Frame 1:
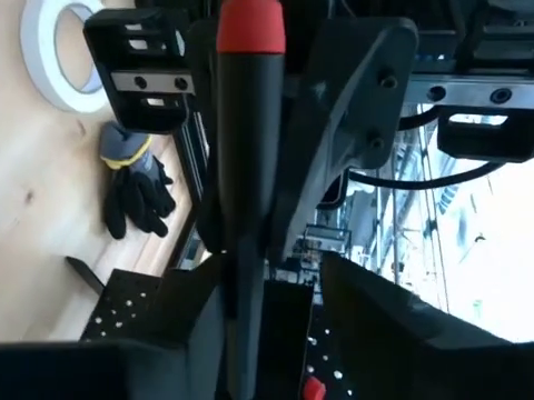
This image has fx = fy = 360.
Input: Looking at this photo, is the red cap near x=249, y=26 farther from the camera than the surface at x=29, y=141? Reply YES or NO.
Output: NO
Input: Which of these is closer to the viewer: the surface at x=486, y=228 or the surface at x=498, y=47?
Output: surface at x=498, y=47
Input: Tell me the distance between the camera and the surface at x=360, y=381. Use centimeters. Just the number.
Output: 7.9
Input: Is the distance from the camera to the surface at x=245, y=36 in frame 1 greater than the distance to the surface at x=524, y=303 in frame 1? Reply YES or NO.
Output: NO
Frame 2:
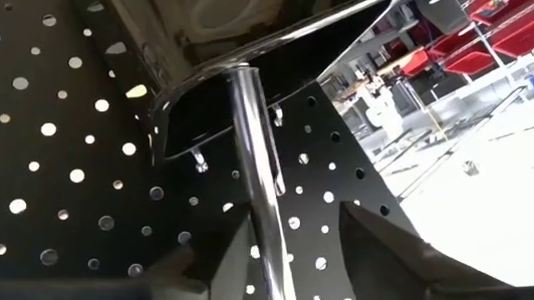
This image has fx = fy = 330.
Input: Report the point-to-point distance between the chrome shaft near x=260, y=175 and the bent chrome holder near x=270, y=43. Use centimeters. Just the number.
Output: 3.9
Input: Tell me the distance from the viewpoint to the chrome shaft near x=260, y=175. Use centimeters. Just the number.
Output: 10.1
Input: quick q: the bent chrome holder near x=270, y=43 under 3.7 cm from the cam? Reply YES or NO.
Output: NO
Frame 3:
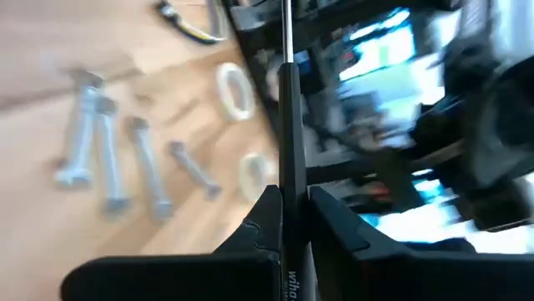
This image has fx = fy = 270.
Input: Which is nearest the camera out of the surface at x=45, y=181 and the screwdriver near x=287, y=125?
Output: screwdriver near x=287, y=125
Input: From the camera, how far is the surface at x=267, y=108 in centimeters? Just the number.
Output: 66.2
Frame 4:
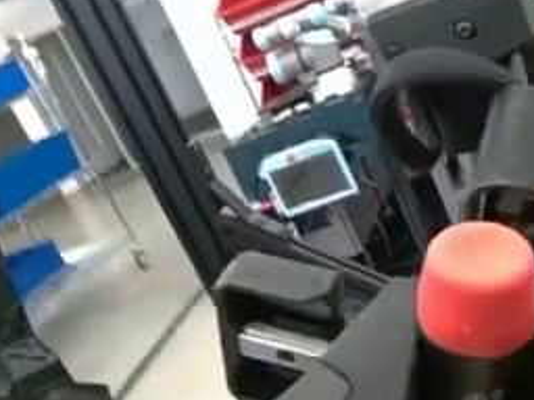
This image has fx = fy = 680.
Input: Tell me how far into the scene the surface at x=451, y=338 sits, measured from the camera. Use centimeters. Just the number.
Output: 7.5
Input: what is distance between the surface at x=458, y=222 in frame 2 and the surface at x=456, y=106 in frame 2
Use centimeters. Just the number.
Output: 140.5
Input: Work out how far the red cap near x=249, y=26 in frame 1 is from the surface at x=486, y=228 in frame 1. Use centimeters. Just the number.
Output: 386.9
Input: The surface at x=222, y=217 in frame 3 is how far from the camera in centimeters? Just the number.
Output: 42.9
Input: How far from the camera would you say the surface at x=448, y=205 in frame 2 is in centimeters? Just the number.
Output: 375.8
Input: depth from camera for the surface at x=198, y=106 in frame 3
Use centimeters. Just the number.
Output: 43.4
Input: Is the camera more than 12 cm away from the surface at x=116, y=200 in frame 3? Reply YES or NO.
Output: YES
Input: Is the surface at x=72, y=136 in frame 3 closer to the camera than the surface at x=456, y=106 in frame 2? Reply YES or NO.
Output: YES
